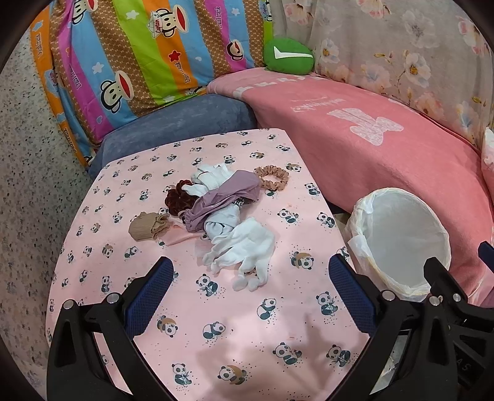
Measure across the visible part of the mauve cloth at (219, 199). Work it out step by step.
Real span ≈ 14.7 cm
Edge pixels: (183, 219), (259, 179)
Span in pixels = √((259 - 183)² + (219 - 179)²) = 86 px
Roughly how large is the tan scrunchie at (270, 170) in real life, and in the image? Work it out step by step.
Real span ≈ 7.5 cm
Edge pixels: (254, 172), (287, 182)
Span in pixels = √((287 - 254)² + (182 - 172)²) = 34 px
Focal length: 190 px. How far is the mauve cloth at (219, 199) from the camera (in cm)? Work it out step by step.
Distance from the camera = focal length · real span / span in pixels = 190 · 14.7 / 86 = 32.5 cm
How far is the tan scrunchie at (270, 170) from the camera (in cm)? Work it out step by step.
Distance from the camera = focal length · real span / span in pixels = 190 · 7.5 / 34 = 41.9 cm
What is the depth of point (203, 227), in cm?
30.7
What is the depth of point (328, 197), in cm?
58.3
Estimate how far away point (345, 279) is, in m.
0.09
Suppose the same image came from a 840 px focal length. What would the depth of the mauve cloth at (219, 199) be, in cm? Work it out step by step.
Distance from the camera = focal length · real span / span in pixels = 840 · 14.7 / 86 = 143.6 cm
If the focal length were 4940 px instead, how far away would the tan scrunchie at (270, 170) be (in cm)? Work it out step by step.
Distance from the camera = focal length · real span / span in pixels = 4940 · 7.5 / 34 = 1089.7 cm
